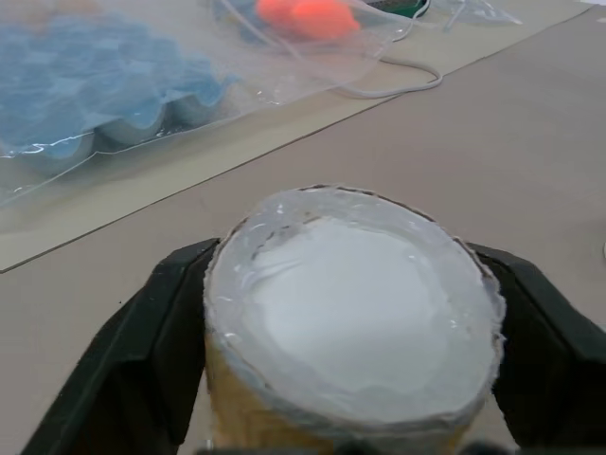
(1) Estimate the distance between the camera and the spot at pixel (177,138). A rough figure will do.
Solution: about 10 inches
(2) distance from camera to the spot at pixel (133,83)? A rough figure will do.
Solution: about 10 inches
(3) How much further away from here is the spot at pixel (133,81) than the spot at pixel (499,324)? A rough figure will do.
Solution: about 7 inches
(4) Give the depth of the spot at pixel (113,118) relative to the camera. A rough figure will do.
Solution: about 9 inches
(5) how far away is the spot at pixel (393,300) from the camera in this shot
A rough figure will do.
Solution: about 3 inches
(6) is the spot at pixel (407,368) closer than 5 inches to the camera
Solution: yes
